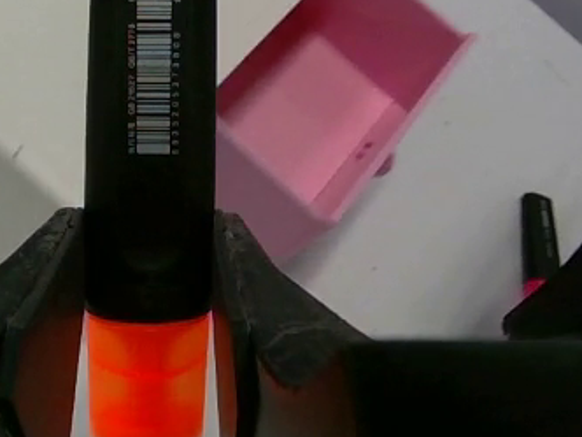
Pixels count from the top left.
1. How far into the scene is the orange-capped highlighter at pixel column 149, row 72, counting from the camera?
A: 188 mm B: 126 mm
B
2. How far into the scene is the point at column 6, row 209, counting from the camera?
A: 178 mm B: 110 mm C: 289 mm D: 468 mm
C
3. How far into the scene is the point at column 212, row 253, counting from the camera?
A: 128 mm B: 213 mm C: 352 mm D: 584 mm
A
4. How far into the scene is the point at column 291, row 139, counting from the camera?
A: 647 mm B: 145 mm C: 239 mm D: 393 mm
D
